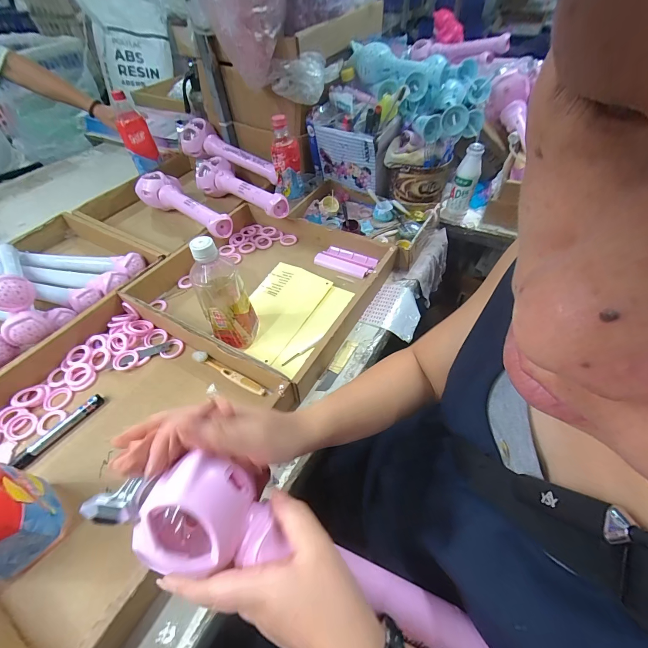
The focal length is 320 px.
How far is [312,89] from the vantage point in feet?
2.200

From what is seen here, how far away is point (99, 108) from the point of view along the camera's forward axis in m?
1.041

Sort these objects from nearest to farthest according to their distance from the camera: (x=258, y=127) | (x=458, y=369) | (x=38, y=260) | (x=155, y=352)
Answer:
(x=458, y=369)
(x=155, y=352)
(x=38, y=260)
(x=258, y=127)

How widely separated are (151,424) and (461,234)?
73.2 cm

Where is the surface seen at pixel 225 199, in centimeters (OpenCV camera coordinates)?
(-26.1, -33.0, 84.2)

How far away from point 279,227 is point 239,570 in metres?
0.639

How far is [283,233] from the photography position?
728 millimetres

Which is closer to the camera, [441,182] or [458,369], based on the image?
[458,369]

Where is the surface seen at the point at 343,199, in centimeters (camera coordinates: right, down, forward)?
(5.0, -31.3, 80.1)

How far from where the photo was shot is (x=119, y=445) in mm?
237

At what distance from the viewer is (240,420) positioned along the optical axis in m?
0.243

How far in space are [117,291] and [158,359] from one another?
0.503 ft

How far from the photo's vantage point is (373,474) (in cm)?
45.6

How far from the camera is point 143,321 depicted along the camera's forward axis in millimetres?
549

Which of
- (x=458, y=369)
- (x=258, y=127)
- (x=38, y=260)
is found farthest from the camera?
(x=258, y=127)

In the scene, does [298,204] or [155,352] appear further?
[298,204]

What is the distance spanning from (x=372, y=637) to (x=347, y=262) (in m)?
0.556

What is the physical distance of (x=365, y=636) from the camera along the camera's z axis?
0.628ft

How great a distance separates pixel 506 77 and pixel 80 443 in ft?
3.504

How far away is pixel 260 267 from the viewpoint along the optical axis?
65.9cm

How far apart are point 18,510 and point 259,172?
76.5 cm

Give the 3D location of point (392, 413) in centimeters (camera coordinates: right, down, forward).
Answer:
(7.5, 9.8, 34.6)

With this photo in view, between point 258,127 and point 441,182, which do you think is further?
point 258,127
